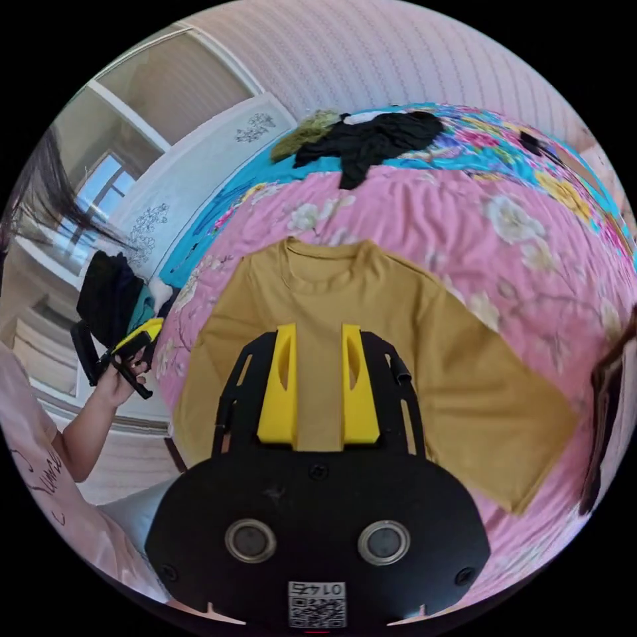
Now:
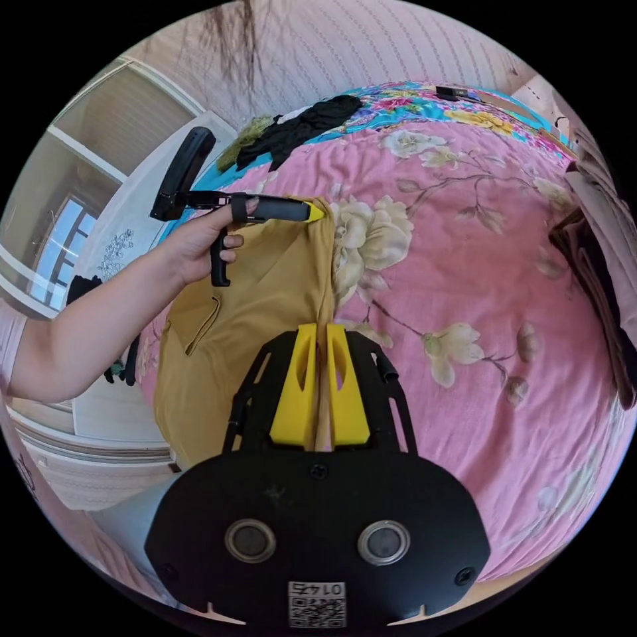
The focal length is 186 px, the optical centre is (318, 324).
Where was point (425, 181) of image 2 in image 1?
[523, 289]
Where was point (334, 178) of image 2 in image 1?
[429, 239]
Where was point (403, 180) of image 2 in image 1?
[505, 281]
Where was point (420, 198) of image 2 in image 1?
[514, 311]
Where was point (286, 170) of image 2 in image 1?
[366, 198]
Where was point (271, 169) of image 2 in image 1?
[342, 185]
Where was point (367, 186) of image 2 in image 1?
[469, 271]
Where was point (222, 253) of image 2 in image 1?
moved
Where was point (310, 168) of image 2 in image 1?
[397, 208]
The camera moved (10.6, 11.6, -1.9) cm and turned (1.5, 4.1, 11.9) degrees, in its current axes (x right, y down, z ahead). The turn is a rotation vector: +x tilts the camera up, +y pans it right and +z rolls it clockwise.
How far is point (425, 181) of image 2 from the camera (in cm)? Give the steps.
Match in image 1: (523, 289)
Lens distortion: too large to triangulate
Depth ≈ 21.1 cm
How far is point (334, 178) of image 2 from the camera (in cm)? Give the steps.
Match in image 1: (429, 239)
Lens distortion: too large to triangulate
Depth ≈ 30.5 cm
